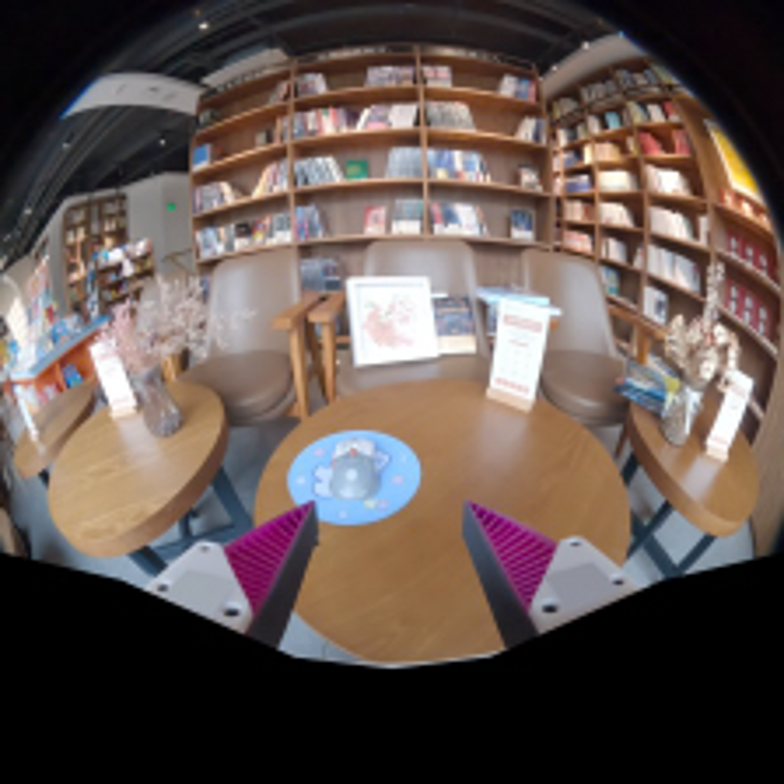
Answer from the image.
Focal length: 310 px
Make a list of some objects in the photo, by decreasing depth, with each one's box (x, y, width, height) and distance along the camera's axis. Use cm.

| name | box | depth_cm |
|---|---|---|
| book | [364, 206, 21, 28] | 190.4 |
| book | [511, 210, 25, 32] | 175.1 |
| book | [346, 158, 22, 24] | 169.1 |
| book | [518, 164, 24, 25] | 153.4 |
| brown leather chair | [308, 238, 182, 164] | 110.4 |
| book | [434, 298, 42, 56] | 107.5 |
| brown leather chair | [178, 248, 140, 179] | 106.5 |
| white framed picture | [346, 276, 92, 92] | 100.0 |
| brown leather chair | [522, 248, 104, 179] | 96.0 |
| white sign stand | [486, 298, 64, 115] | 54.1 |
| glass vase | [130, 364, 52, 74] | 49.6 |
| blue round mouse pad | [287, 430, 133, 95] | 47.1 |
| gray computer mouse | [329, 452, 49, 48] | 39.6 |

